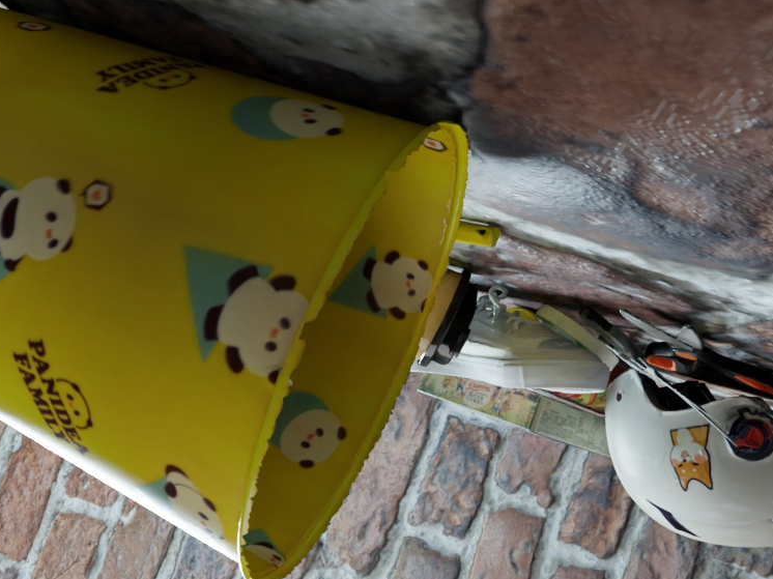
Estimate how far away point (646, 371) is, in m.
0.812
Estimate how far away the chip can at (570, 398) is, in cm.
101.1
